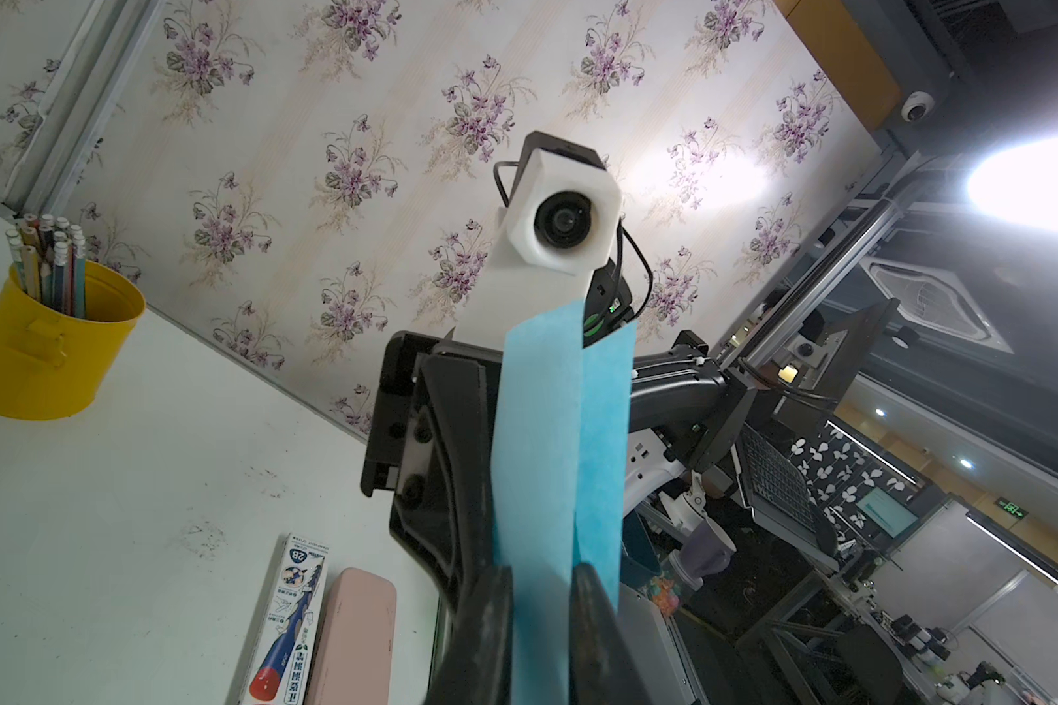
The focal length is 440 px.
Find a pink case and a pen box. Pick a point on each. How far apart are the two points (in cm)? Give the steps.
Pink case: pixel (347, 694), depth ≈ 39.1 cm
Pen box: pixel (273, 687), depth ≈ 36.9 cm
Difference in the image plane ≈ 5.8 cm
Depth difference = 39.1 − 36.9 = 2.2 cm
Straight-line distance = √(difference in the image plane² + depth difference²) = √(5.8² + 2.2²) = 6.2 cm
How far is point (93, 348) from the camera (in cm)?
40.8
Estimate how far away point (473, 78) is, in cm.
70.0
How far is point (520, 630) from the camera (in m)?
0.10
